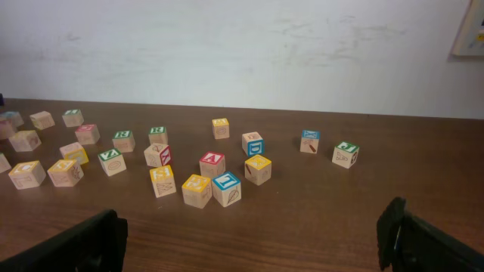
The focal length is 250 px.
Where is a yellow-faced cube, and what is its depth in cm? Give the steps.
Pixel: (66, 174)
Opposite edges: (59, 160), (72, 186)
Span in the image = √((72 - 59)² + (186 - 160)²) = 29 px
True span ≈ 4.7 cm
Depth = focal length · true span / span in the image = 250 · 4.7 / 29 = 40.5 cm
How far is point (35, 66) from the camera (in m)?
0.684
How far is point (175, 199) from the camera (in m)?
0.354
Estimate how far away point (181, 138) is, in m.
0.514
